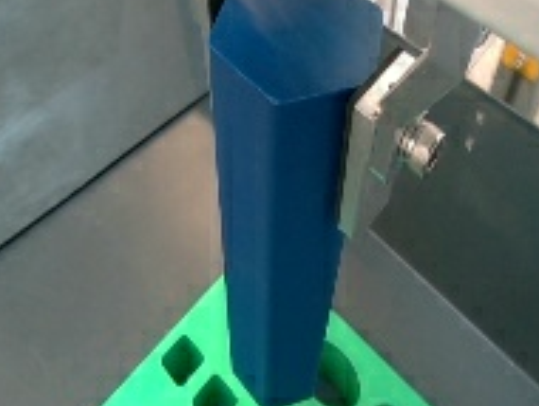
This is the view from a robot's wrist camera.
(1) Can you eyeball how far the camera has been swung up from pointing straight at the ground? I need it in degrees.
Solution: 43 deg
